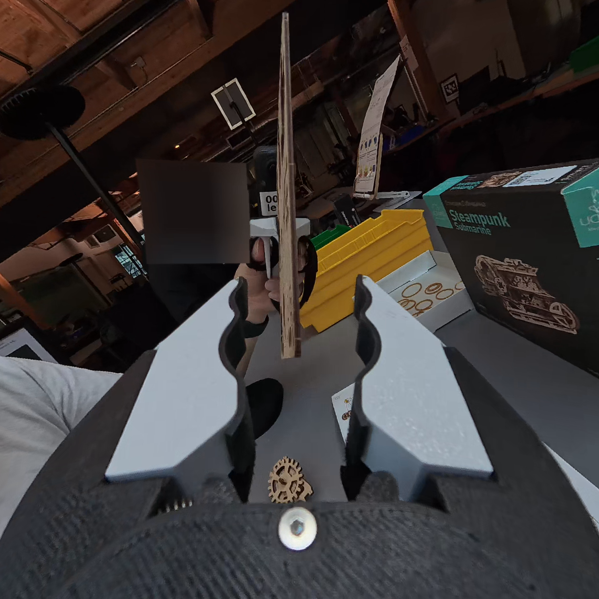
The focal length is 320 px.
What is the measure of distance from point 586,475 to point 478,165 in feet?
14.920

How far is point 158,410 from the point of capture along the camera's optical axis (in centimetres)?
7.4

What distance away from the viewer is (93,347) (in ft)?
9.580

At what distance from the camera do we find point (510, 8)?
4.993 metres

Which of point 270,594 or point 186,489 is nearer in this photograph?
point 270,594

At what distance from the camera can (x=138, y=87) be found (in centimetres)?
446.5

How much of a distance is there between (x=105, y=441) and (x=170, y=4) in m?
4.385

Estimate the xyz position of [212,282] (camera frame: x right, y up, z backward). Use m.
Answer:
(-0.328, 0.060, -1.213)

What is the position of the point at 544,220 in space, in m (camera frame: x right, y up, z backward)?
(0.163, 0.052, -0.212)

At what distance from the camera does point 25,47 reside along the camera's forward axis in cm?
333.9

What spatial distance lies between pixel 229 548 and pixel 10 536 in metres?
0.037

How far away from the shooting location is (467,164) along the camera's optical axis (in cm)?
406.9

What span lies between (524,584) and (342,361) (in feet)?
1.489

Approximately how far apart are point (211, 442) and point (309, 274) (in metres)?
0.316

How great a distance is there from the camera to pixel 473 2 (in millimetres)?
4929

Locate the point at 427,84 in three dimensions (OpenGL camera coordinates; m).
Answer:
(1.861, 3.109, -4.702)

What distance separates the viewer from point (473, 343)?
0.369 meters

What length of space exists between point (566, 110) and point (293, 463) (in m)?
2.613

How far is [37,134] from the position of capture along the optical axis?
5.527 feet
